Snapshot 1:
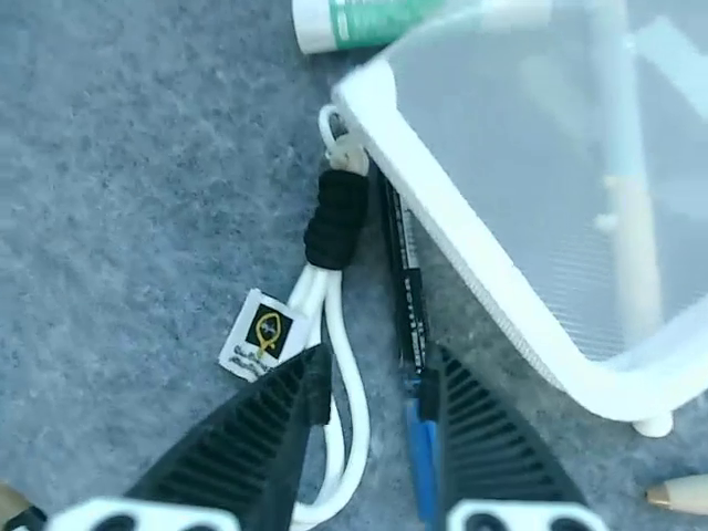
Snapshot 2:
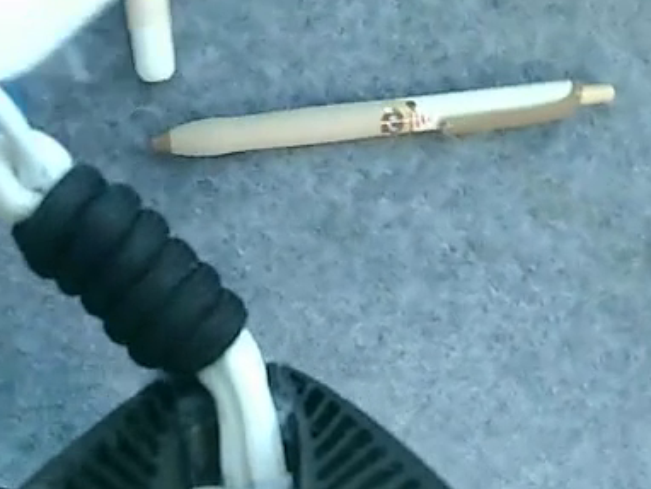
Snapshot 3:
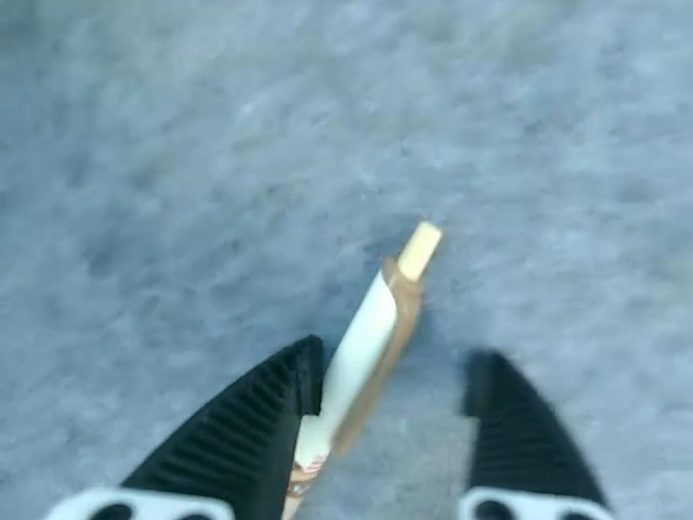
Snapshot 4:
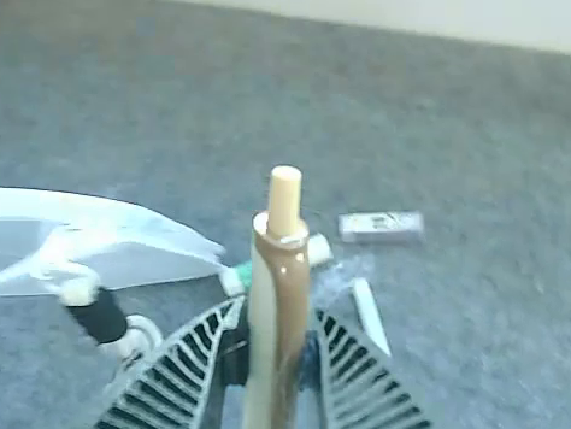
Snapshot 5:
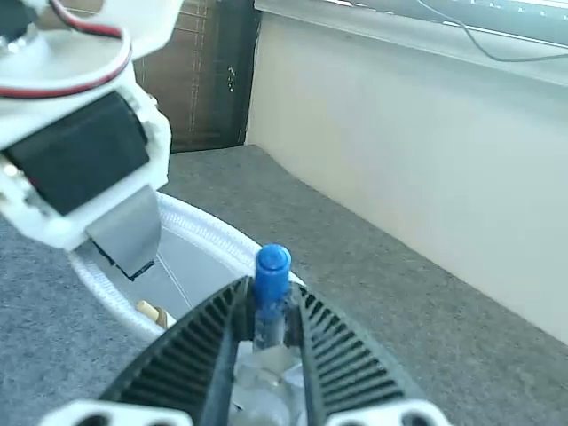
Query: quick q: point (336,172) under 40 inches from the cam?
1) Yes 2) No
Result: 1
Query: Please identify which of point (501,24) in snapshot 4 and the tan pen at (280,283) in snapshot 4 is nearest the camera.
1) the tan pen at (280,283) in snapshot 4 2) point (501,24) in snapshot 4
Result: 1
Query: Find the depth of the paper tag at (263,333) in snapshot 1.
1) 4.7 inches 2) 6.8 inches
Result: 2
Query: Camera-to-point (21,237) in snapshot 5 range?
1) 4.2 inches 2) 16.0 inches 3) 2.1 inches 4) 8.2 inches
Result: 2
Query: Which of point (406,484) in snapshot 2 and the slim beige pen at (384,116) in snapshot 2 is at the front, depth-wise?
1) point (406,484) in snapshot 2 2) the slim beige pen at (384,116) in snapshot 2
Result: 1
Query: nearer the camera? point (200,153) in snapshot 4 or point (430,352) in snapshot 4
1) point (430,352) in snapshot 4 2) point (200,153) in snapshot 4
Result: 1
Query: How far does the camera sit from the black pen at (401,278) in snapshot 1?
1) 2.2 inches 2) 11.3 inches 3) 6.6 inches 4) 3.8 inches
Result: 3
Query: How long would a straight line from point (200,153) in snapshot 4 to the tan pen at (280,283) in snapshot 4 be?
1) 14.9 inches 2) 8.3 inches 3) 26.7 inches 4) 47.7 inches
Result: 1
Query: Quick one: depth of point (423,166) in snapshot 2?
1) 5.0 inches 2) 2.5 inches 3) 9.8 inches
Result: 3
